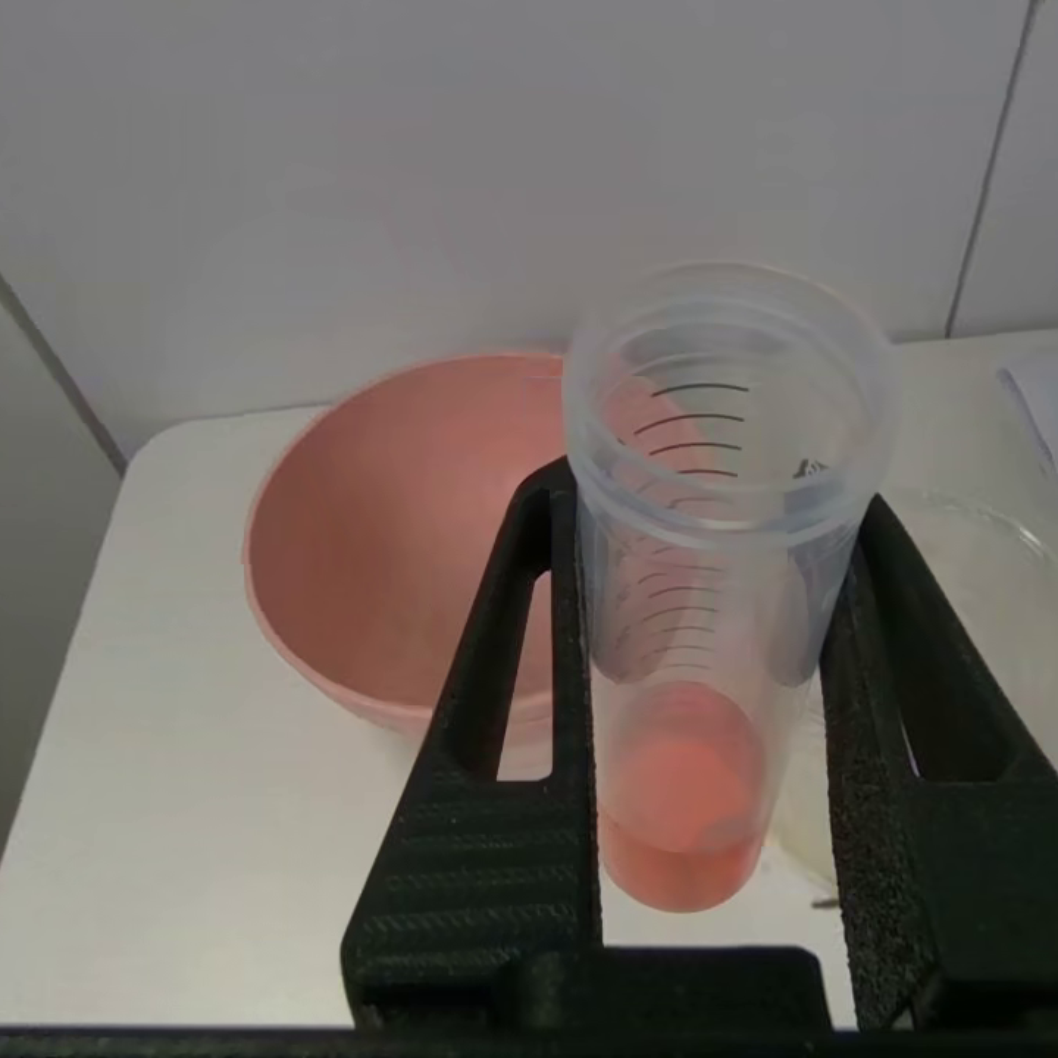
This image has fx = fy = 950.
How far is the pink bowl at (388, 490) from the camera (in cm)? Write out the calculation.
True size: about 13.0 cm
Edge pixels: (307, 678), (469, 356)
Size in pixels = sqrt((469 - 307)^2 + (678 - 356)^2) = 360 px
Distance = focal length * true size / size in pixels = 950 * 13.0 / 360 = 34.3 cm
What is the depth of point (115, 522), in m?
0.412
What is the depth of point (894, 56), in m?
0.344
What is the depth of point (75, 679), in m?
0.364
